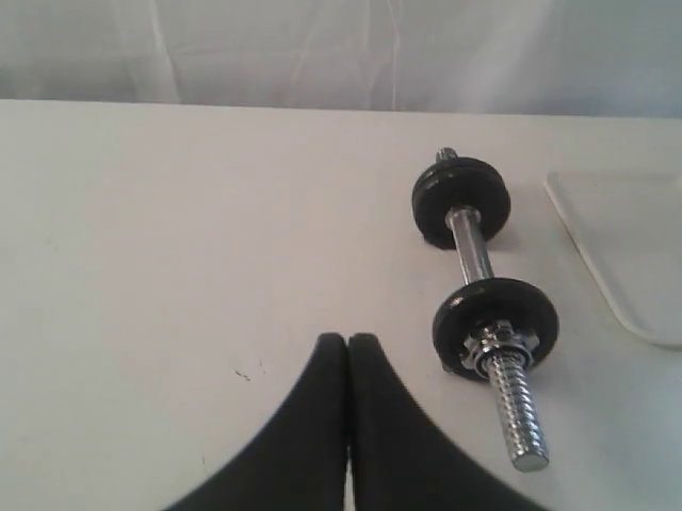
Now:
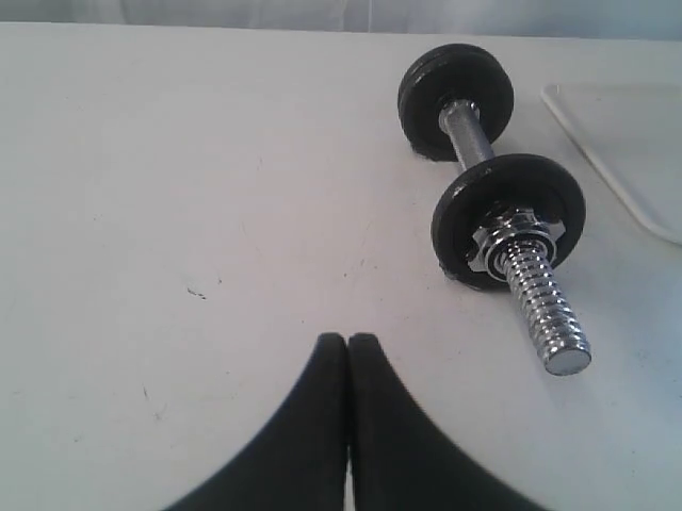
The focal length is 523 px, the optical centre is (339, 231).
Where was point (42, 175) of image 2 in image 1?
[116, 260]
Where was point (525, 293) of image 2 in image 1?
[503, 399]
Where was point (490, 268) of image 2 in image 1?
[478, 368]
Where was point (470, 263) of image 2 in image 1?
[463, 362]
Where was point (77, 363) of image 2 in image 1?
[149, 436]
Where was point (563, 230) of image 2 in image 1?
[537, 342]
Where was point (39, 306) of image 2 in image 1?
[119, 383]
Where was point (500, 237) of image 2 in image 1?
[486, 346]
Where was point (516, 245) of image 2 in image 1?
[499, 354]
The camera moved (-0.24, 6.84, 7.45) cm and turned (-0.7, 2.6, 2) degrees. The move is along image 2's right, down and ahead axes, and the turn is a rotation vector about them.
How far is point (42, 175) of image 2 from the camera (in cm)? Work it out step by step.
Same point in image 1: (116, 260)
Lens distortion: small
With the camera's turn undone = (116, 260) rotated by (0.7, -2.6, -2) degrees = (89, 262)
Shift in y = 262 - 175 = 87 px
Pixels from centre = 262 - 231 = 31 px
Depth = (focal length × move down - pixels from centre × move ahead) / shift = (523 × 6.84 - 31 × 7.45) / 87 = (3577.32 - 230.95) / 87 = 3346.37 / 87 = 38.5 cm
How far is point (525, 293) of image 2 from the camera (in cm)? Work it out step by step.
Same point in image 1: (503, 399)
Lens distortion: small
With the camera's turn undone = (503, 399) rotated by (0.7, -2.6, -2) degrees = (482, 385)
Shift in y = 385 - 293 = 92 px
Pixels from centre = 385 - 231 = 154 px
Depth = (focal length × move down - pixels from centre × move ahead) / shift = (523 × 6.84 - 154 × 7.45) / 92 = (3577.32 - 1147.3) / 92 = 2430.02 / 92 = 26.4 cm
